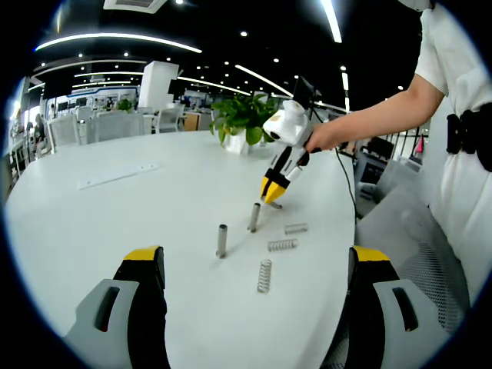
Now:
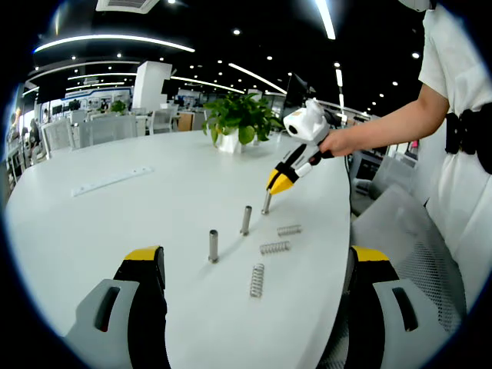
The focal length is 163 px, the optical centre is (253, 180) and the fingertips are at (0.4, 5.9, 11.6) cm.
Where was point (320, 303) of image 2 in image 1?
[325, 300]
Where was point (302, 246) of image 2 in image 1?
[308, 244]
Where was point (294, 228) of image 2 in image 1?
[300, 227]
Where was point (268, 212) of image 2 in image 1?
[275, 210]
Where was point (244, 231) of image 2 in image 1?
[251, 227]
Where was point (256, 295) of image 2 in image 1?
[263, 291]
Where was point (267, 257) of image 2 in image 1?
[275, 254]
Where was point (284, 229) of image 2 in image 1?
[290, 227]
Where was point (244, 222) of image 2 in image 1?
[251, 219]
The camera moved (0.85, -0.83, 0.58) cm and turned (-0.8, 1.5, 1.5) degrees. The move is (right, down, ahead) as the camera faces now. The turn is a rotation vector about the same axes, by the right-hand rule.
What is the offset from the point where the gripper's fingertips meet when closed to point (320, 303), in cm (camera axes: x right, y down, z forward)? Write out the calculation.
In image 1: (325, 300)
Lens distortion: too large to triangulate
Depth ≈ 17.0 cm
Right of the camera ≈ 9.8 cm
Down from the camera ≈ 17.7 cm
From the fingertips = (right, down, depth) - fingertips = (9.8, 17.7, 17.0) - (0.4, 5.9, 11.6) = (9.4, 11.8, 5.4) cm
If I closed now, would that point be between the fingertips? no
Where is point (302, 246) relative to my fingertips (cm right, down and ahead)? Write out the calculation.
In image 1: (308, 244)
Lens distortion: small
Corrected for the turn = (308, 244) rotated by (0.8, -1.5, -1.5) degrees = (305, 239)
Shift in y = 239 - 246 = -7 px, too small to triangulate
Depth ≈ 28.2 cm
Right of the camera ≈ 9.4 cm
Down from the camera ≈ 12.5 cm
From the fingertips = (right, down, depth) - fingertips = (9.4, 12.5, 28.2) - (0.4, 5.9, 11.6) = (9.0, 6.6, 16.6) cm
If I closed now, would that point be between the fingertips? no
